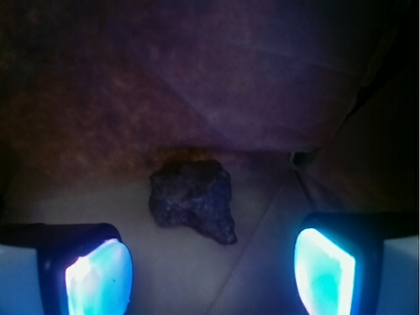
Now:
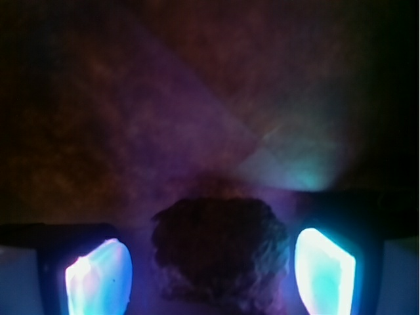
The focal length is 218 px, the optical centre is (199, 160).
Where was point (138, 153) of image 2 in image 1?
[137, 134]
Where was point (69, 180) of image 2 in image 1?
[86, 157]
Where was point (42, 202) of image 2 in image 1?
[64, 175]
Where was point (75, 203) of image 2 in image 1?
[90, 173]
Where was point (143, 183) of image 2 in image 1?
[139, 155]
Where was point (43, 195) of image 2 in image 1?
[66, 170]
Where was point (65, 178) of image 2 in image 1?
[84, 155]
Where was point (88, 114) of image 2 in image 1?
[107, 110]
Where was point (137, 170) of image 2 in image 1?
[136, 146]
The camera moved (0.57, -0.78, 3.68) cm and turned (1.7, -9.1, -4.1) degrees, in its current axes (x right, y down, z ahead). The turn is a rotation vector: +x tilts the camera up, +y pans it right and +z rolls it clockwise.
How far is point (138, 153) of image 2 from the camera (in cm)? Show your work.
Same point in image 1: (137, 134)
Lens distortion: small
Corrected for the turn = (137, 134) rotated by (-1.7, 9.1, 4.1) degrees = (175, 138)
Disparity in x = 175 − 138 = 37 px
Pixels from centre = 175 − 199 = -24 px
Depth = (focal length × move right − pixels from centre × move ahead) / disparity = (218 × 0.57 − (-24) × 3.68) / 37 = (124.26 − (-88.32)) / 37 = 212.58 / 37 = 5.7 cm
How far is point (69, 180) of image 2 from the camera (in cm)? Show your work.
Same point in image 1: (86, 157)
Lens distortion: too large to triangulate
Estimated depth ≈ 6.5 cm
